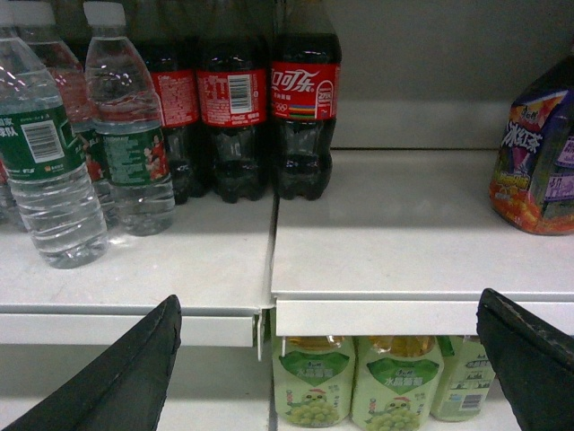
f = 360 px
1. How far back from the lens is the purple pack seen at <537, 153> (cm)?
35.2 cm
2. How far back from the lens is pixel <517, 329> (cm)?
8.3 cm
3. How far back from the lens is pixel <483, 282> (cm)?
31.4 cm
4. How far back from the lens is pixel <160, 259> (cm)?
36.0 cm
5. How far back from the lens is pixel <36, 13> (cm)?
30.4 cm
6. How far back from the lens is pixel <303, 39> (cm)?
37.2 cm
